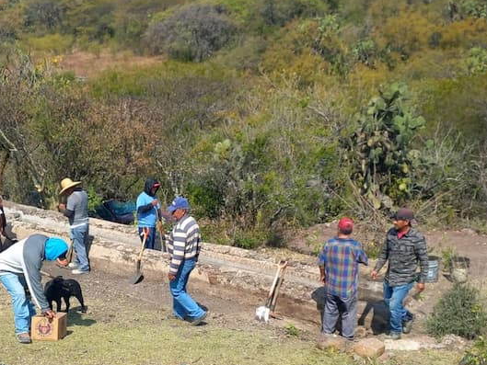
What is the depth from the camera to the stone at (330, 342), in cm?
650.8
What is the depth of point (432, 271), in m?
8.695
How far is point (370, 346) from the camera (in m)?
6.273
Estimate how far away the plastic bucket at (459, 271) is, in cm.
936.3
